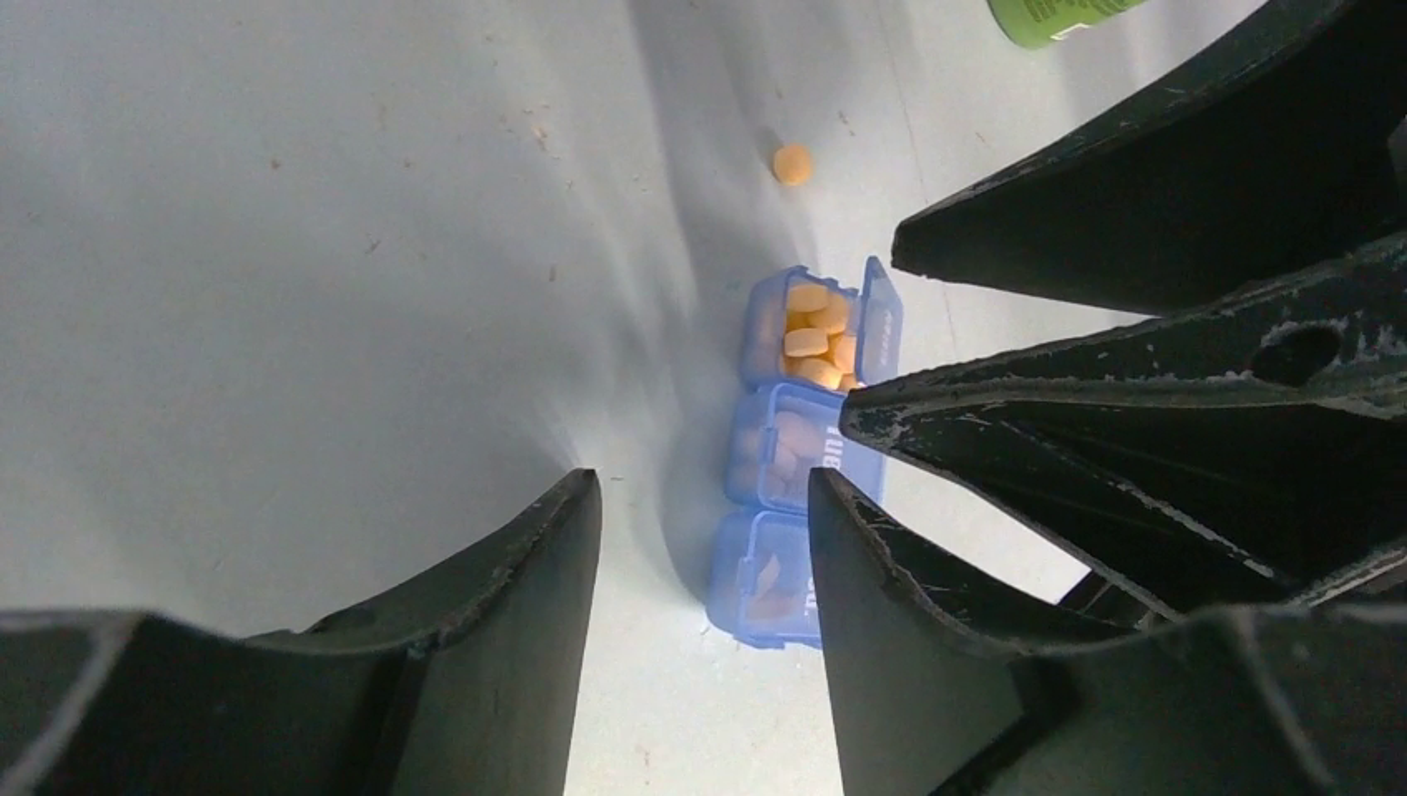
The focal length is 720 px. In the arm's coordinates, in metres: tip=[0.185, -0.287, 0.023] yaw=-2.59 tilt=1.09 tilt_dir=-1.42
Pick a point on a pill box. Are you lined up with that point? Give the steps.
Pill box: at (764, 587)
Spot straight below the gripper: (653, 487)
Offset right in the picture ≈ 0.016 m
Offset up in the picture ≈ -0.022 m
Picture right, in the arm's axes = (cos(yaw), sin(yaw)) = (cos(-2.59), sin(-2.59)) = (-0.852, -0.524)
Picture up, in the arm's axes = (-sin(yaw), cos(yaw)) = (0.524, -0.852)
Move = offset right × picture right + offset up × picture up = 0.016 × (-0.852, -0.524) + (-0.022) × (0.524, -0.852) = (-0.025, 0.010) m
Goal = tip + move = (0.185, -0.287) + (-0.025, 0.010) = (0.160, -0.277) m
Length of the move = √((-0.025)² + 0.010²) = 0.027 m
Lined up (within 0.02 m)? 0.027 ≥ 0.02, so no
